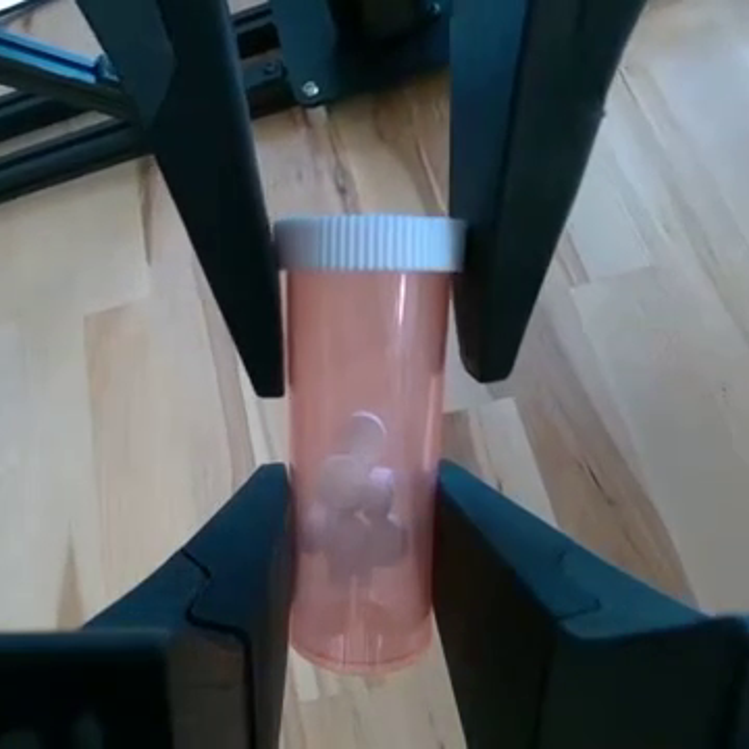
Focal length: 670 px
Compared to 49 millimetres, is the pink translucent medicine bottle wider? Yes or no?
no
How far is the pink translucent medicine bottle from where the picture was taken?
90 millimetres
how long is the thing, the pink translucent medicine bottle
62 millimetres
